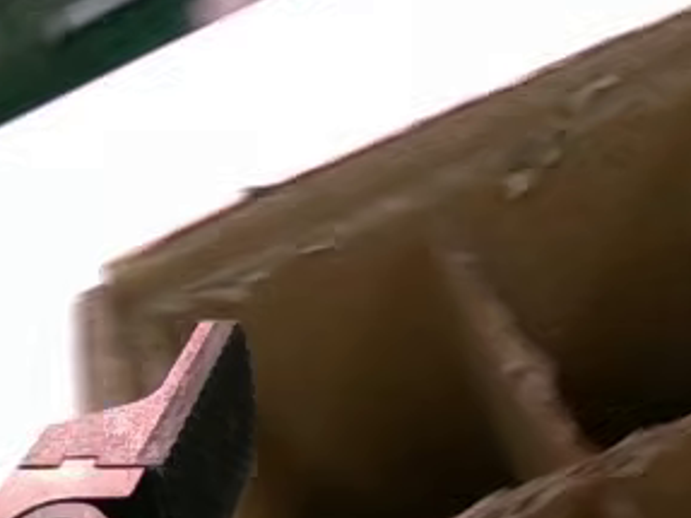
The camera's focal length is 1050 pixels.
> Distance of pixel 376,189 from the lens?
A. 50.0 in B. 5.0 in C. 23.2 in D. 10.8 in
D
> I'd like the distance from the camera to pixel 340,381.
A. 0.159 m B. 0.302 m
B
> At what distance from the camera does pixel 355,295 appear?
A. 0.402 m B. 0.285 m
B
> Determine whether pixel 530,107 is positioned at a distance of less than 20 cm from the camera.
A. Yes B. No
B
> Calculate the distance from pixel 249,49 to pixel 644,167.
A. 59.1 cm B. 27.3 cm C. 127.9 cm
A
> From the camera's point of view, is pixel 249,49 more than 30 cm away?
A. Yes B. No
A
